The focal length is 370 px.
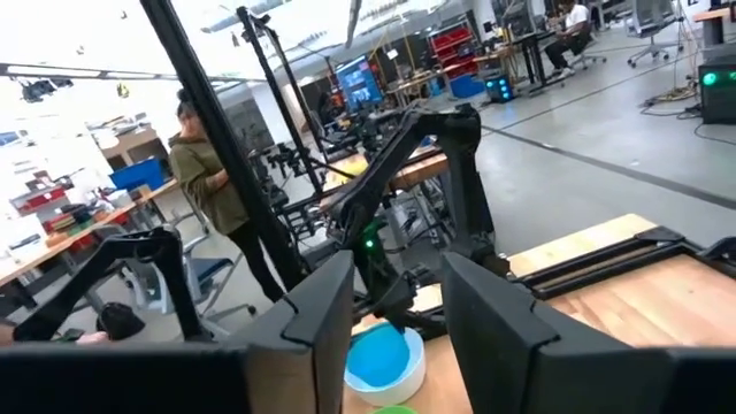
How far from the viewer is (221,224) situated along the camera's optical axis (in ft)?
7.966

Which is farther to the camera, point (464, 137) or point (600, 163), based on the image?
point (600, 163)

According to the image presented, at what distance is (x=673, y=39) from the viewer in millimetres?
4811

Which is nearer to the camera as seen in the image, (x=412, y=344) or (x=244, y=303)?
(x=412, y=344)

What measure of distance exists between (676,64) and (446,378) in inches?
220.78

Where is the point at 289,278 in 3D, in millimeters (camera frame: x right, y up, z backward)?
(-147, -138, -707)

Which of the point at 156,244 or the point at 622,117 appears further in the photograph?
the point at 622,117

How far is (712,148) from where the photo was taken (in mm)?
2721

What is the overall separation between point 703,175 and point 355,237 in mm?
2962

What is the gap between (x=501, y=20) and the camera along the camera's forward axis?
213.31 inches

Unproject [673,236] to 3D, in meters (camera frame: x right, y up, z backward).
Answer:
(0.621, -0.061, -0.744)

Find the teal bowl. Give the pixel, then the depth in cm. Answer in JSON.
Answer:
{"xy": [380, 357], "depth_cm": 74.3}

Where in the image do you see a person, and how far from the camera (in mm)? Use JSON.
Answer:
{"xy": [213, 173], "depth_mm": 2372}

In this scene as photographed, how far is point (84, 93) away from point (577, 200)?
548.7cm

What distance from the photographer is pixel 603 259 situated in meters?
0.772

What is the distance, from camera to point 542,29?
17.782 ft

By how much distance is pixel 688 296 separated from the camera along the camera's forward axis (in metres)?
0.627

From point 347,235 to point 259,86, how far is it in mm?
4848

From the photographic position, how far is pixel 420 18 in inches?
207.87
